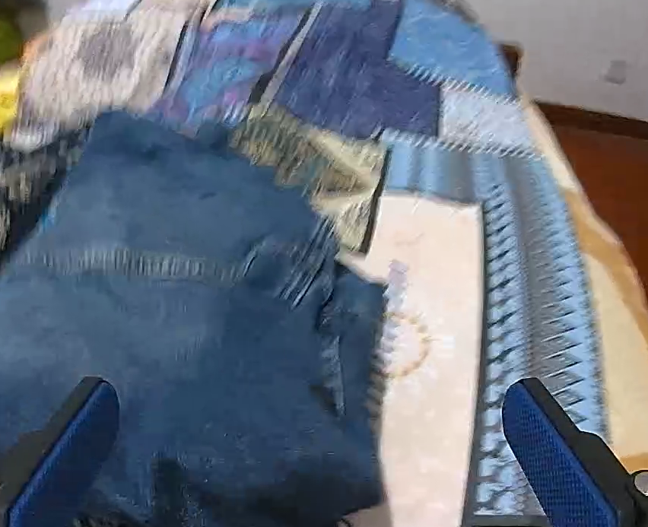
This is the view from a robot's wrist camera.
Q: How far does the camera sit from the patterned bedspread at [345, 71]?
a) 99.6 cm
b) 57.1 cm
A: b) 57.1 cm
Q: Between the point at [575, 36] and the bed at [535, 177], what's closest to the camera?
a) the bed at [535, 177]
b) the point at [575, 36]
A: a) the bed at [535, 177]
Q: Is the distance from the camera to the point at [328, 488] smaller than the distance from the camera to the point at [573, 68]?
a) Yes
b) No
A: a) Yes
Q: Would you say the point at [244, 380] lies more than 10 cm from where the camera is?
a) No
b) Yes
A: b) Yes
Q: Report the depth value at the point at [211, 317].
a) 22.9 cm
b) 48.6 cm
A: a) 22.9 cm
